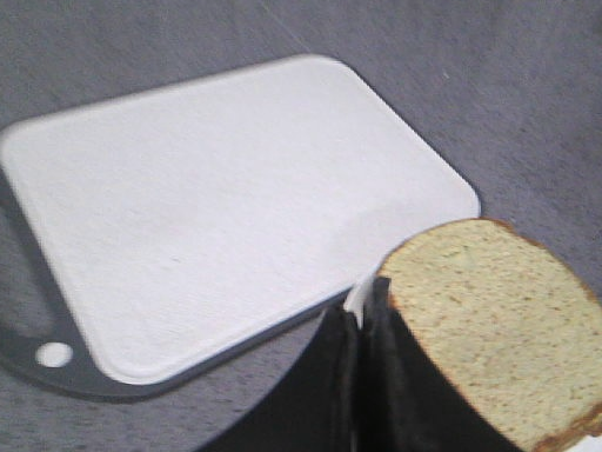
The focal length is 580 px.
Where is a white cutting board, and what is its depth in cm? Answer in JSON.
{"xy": [200, 210], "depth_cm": 41.0}
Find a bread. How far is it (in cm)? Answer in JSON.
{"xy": [516, 332], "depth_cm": 31.4}
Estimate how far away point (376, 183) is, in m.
0.46
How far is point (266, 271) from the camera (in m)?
0.38
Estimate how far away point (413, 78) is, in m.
0.58
